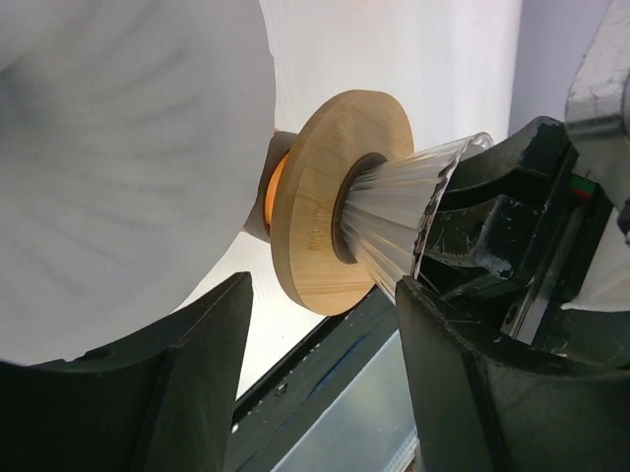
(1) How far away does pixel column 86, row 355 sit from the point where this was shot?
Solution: 7.6 cm.
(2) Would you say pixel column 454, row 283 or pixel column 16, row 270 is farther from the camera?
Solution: Pixel column 454, row 283.
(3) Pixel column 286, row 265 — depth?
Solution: 17.4 cm.
